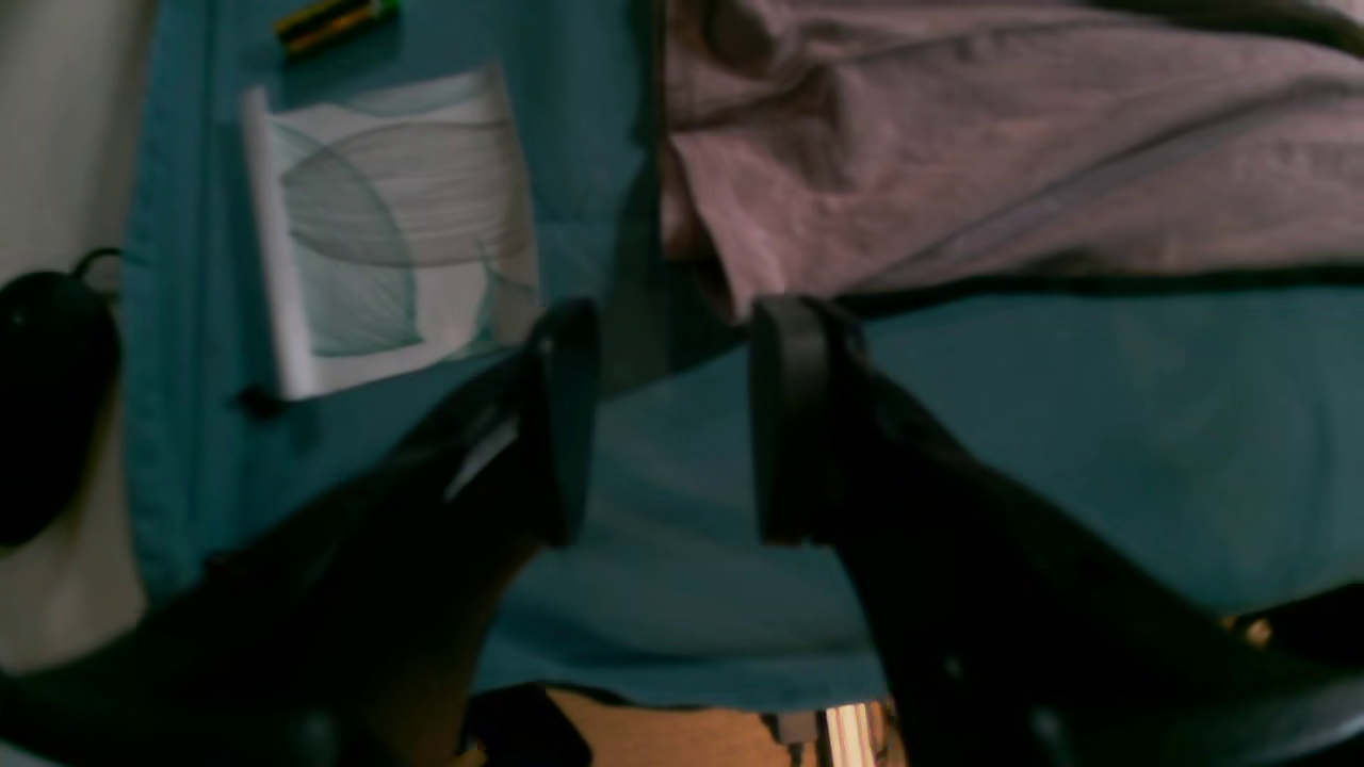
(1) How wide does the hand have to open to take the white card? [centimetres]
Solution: 11.2
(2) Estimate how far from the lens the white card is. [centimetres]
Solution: 24.0
